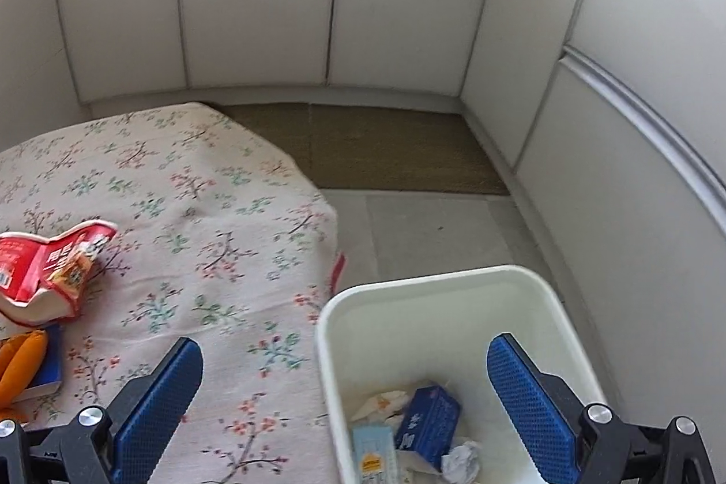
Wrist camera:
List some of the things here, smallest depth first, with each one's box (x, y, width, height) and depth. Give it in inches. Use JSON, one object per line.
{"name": "blue box", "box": [395, 384, 66, 87], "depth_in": 15.1}
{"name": "crumpled white tissue", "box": [349, 391, 62, 32], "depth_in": 17.0}
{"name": "brown floor mat", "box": [223, 103, 285, 91], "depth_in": 33.9}

